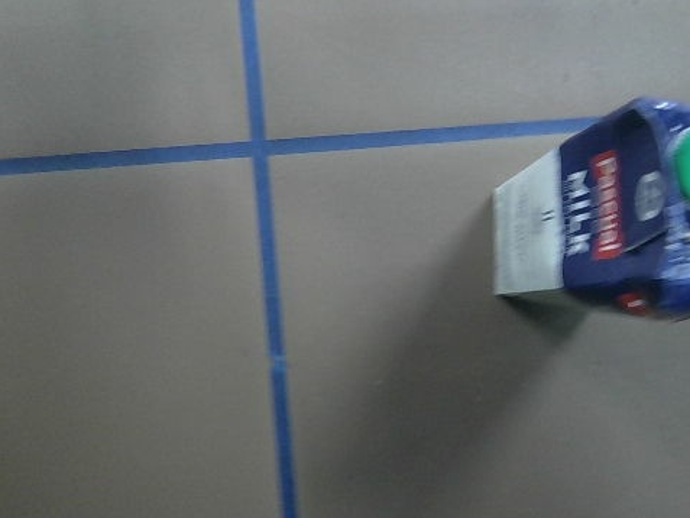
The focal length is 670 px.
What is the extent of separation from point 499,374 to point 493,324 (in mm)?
32

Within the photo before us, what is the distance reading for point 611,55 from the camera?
444mm

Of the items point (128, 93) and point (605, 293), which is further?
point (128, 93)

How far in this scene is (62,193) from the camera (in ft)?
1.386

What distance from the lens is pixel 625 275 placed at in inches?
10.36

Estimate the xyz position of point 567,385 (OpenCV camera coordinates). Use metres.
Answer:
(0.145, 0.082, 0.427)

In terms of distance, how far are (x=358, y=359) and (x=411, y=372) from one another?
0.115ft

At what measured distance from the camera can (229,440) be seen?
16.38 inches

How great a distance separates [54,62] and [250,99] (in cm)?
12.0

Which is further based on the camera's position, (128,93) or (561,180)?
(128,93)

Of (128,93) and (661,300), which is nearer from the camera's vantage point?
(661,300)

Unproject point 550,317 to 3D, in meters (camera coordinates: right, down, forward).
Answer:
(0.134, 0.038, 0.430)

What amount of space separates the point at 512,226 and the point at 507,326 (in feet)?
0.238

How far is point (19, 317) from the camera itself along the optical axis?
41.6 cm

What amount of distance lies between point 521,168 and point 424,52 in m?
0.098

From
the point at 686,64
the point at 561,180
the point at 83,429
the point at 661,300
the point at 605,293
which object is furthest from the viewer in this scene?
the point at 686,64

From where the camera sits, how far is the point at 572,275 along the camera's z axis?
30.9 cm

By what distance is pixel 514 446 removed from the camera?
42.3cm

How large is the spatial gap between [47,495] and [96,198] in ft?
0.591

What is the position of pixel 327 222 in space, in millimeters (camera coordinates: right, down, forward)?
(-11, -23, 428)

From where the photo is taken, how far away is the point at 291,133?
0.431m

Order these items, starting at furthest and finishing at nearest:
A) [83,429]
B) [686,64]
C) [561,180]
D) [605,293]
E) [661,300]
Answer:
[686,64]
[83,429]
[561,180]
[605,293]
[661,300]

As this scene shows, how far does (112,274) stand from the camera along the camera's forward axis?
0.420 metres
